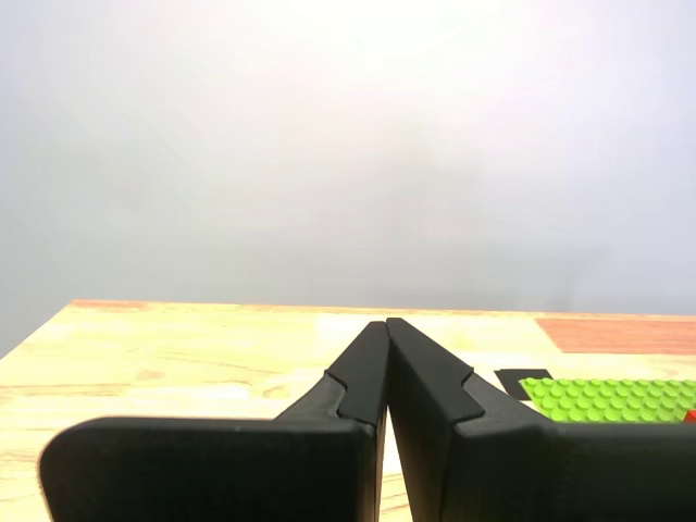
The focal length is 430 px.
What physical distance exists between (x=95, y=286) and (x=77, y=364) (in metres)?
0.680

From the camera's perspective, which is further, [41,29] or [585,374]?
[41,29]

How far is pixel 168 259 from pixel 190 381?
2.173 feet

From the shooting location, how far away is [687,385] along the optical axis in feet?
1.347

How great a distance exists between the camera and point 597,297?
3.587ft

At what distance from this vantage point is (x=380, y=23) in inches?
33.08

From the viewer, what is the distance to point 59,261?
952 millimetres

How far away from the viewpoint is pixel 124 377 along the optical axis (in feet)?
1.227

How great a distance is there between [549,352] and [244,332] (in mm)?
327

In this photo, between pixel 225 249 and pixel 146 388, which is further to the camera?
pixel 225 249

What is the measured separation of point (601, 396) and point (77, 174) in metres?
0.990

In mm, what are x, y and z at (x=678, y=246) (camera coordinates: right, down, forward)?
(829, -34, 1053)

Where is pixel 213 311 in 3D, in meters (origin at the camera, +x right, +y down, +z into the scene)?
(-0.152, 0.060, 0.495)

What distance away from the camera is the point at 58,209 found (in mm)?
911

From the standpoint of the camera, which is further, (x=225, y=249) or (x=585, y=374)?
(x=225, y=249)

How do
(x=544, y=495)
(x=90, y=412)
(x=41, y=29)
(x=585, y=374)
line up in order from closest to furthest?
(x=544, y=495) → (x=90, y=412) → (x=585, y=374) → (x=41, y=29)

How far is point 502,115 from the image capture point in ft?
3.015

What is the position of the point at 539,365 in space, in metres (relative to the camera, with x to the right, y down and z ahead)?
(0.197, 0.107, 0.430)

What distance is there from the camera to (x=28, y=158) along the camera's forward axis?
0.872 metres

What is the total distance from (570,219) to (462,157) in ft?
1.028

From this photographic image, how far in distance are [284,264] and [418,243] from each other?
317 millimetres

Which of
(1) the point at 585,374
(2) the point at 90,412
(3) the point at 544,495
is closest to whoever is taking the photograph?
(3) the point at 544,495

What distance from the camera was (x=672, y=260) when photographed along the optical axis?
106.7 cm
